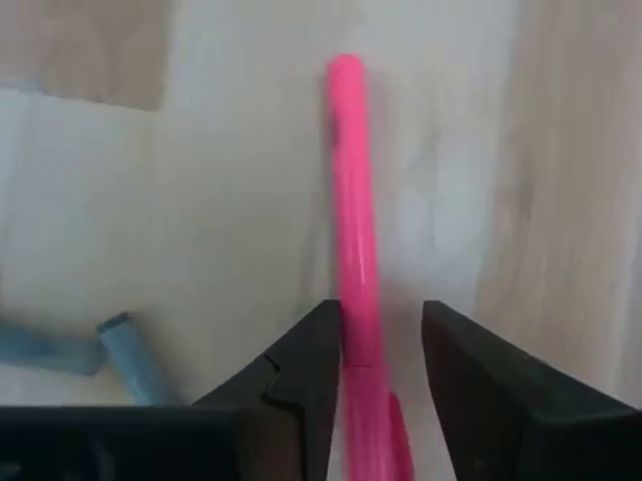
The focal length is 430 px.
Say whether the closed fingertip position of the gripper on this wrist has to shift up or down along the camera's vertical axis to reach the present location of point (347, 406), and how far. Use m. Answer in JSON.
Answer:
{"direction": "down", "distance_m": 0.021}

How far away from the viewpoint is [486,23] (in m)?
0.114

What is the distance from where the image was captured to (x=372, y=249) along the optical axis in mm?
108

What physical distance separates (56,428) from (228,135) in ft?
0.280

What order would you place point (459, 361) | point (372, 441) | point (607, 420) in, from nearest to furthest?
point (607, 420), point (459, 361), point (372, 441)

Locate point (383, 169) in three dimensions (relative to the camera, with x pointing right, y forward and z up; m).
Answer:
(0.016, 0.113, 0.018)

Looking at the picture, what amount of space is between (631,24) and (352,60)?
8.0cm

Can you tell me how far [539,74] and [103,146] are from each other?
115 mm

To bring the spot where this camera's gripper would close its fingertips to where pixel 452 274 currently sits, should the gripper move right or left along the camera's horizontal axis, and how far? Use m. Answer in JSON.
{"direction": "right", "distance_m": 0.019}

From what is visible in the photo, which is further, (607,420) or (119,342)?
(119,342)

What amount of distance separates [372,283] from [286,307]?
2.3cm

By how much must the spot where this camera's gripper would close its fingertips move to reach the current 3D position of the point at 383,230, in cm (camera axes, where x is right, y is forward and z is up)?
(0.1, 0.4, 2.2)

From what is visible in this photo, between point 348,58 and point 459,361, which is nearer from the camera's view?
point 459,361

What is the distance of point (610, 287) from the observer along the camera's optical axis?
0.115 meters

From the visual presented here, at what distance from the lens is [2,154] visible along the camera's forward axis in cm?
10.8

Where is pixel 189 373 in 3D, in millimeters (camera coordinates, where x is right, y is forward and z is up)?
(-33, 110, -33)

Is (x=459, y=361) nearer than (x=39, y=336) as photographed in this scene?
Yes

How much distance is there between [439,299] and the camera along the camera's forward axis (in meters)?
0.113

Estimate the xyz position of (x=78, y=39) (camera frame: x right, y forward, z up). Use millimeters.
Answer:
(-60, 109, 49)

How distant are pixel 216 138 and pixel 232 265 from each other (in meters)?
0.032

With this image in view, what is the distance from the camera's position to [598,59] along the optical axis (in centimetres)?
11.5

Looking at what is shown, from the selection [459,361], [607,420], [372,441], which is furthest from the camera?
[372,441]

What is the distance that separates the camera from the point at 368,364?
0.103 metres

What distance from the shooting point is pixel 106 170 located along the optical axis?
109mm

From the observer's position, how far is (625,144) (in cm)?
11.6

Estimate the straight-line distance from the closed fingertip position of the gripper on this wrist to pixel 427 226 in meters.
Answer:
0.026
